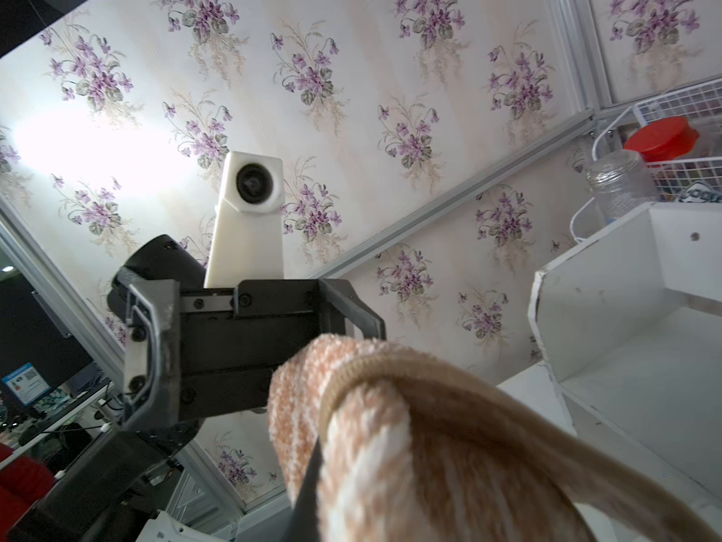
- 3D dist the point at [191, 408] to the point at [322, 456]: 12.1 centimetres
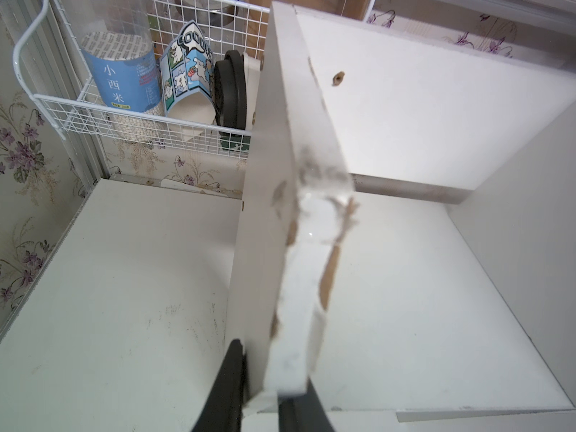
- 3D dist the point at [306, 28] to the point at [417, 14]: 34.1 centimetres
